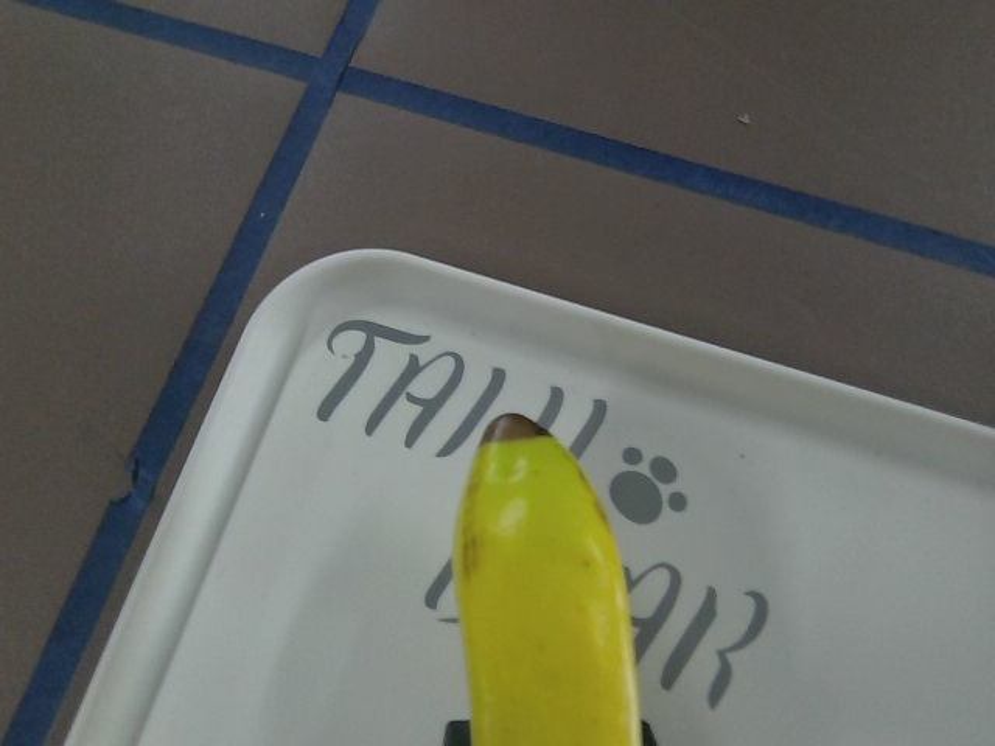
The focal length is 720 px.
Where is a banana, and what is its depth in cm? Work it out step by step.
Pixel: (537, 566)
Endpoints: (458, 592), (621, 575)
Size in pixels = √((621 - 458)² + (592 - 575)²) = 164 px
Real size ≈ 3.3 cm
Distance = focal length × real size / size in pixels = 720 × 3.3 / 164 = 14.5 cm
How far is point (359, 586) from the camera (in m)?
0.181
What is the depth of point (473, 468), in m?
0.155
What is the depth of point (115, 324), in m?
0.204
